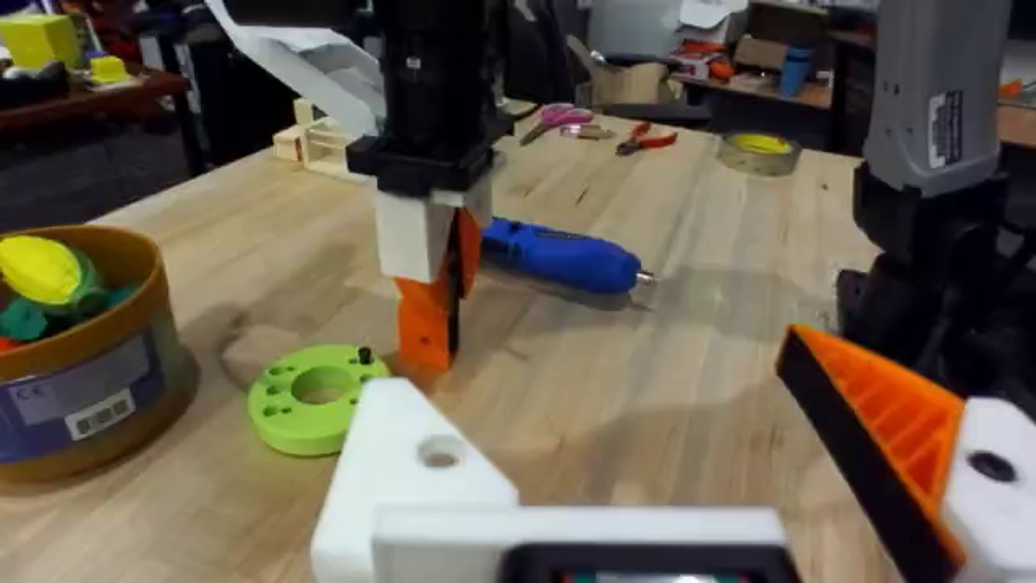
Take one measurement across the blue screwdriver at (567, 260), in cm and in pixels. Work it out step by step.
Physical size: about 4.2 cm
Opposite edges: (562, 283), (573, 236)
Size in pixels = sqrt((573 - 562)^2 + (283 - 236)^2) = 48 px
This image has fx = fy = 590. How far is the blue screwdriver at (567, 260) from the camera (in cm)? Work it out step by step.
Depth = focal length * physical size / size in pixels = 590 * 4.2 / 48 = 51.6 cm
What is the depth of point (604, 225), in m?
0.637
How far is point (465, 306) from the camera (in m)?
0.497
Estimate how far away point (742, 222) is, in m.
0.662
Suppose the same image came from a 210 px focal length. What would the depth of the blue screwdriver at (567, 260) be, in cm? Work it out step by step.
Depth = focal length * physical size / size in pixels = 210 * 4.2 / 48 = 18.4 cm
